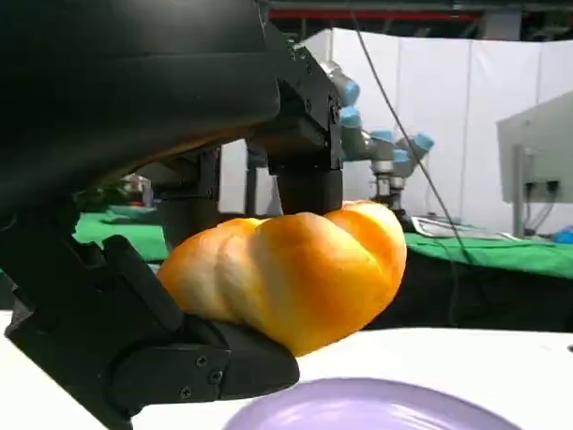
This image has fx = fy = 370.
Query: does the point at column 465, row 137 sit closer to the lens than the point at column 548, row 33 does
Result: yes
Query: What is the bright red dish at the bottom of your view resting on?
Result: The dish is light purple, not red, and it rests on a white surface.
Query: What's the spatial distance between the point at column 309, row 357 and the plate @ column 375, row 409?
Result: 0.139 m
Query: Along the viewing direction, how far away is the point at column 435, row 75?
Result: 2.016 m
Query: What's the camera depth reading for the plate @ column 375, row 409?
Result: 0.281 m
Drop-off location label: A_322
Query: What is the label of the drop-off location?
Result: The drop-off location label is A_322.
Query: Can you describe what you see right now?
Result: A black gripper is holding a golden-brown, bread-like item above a white surface with a purple dish on it, with green-covered tables and robotic arm parts in the background.
